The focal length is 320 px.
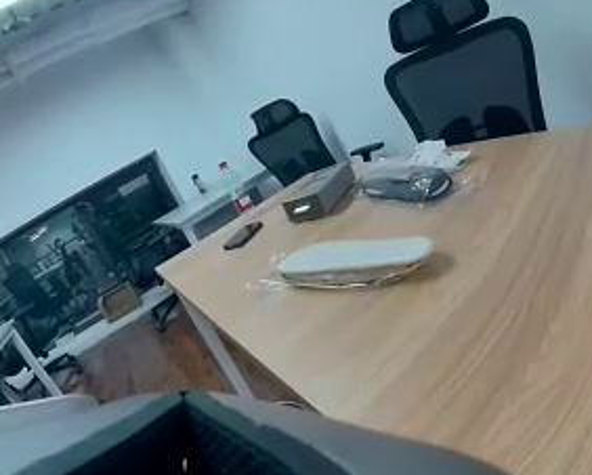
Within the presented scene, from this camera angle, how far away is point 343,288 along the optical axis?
50.8cm

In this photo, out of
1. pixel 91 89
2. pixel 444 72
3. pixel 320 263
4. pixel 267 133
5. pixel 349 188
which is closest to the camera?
pixel 320 263

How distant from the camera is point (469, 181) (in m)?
0.661

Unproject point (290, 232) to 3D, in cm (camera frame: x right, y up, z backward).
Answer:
(-1.3, 1.4, -85.8)

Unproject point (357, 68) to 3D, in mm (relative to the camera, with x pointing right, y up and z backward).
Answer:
(414, 997, -1871)

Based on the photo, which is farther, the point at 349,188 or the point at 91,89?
the point at 91,89

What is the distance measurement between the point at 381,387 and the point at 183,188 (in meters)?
3.077

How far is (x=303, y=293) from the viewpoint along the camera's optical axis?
547 mm

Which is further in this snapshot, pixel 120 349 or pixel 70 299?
pixel 70 299

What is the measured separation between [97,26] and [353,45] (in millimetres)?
1963

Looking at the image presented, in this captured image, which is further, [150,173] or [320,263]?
[150,173]

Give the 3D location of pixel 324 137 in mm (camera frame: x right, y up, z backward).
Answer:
(227, 729, -2384)

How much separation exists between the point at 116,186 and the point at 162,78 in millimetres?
1217

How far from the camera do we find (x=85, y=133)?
8.040 ft

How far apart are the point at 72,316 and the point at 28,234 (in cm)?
94.8

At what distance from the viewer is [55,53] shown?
1.860m

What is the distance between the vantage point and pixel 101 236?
2.608 metres

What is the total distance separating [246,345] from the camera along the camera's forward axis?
464 mm

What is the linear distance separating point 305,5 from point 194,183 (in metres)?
1.916

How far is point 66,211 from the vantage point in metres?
2.440

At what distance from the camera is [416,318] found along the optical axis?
1.254ft

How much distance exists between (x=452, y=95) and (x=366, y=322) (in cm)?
104.2

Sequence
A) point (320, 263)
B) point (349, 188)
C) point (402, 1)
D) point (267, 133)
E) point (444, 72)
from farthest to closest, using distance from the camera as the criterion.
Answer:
point (267, 133) > point (402, 1) > point (444, 72) > point (349, 188) > point (320, 263)
